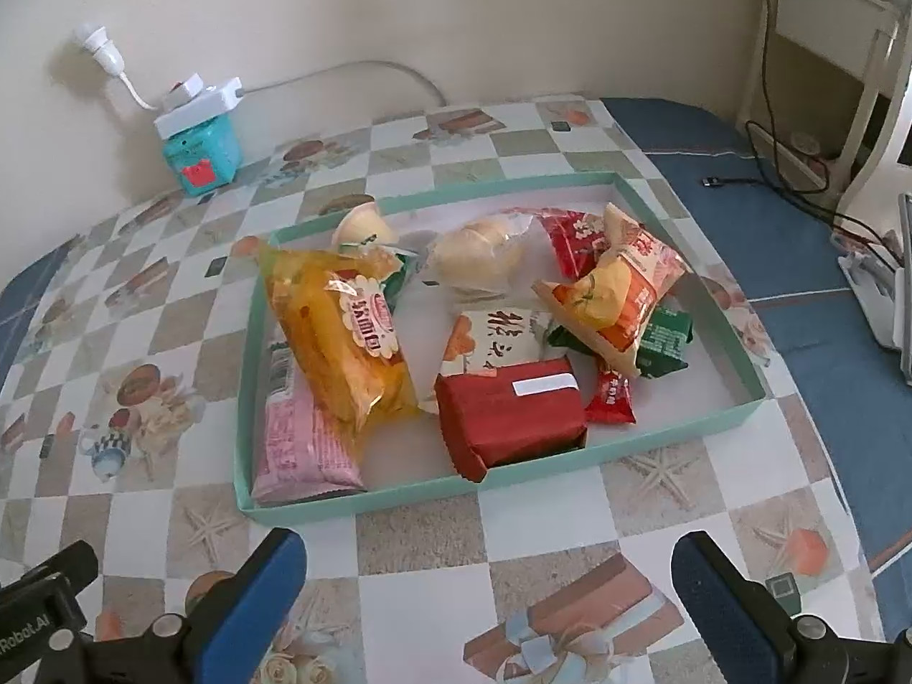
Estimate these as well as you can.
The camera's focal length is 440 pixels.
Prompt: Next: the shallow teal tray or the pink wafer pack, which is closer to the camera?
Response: Looks like the pink wafer pack.

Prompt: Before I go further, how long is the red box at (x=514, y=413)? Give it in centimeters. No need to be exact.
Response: My estimate is 7 centimetres.

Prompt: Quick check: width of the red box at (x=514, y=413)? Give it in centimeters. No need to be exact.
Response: Close to 5 centimetres.

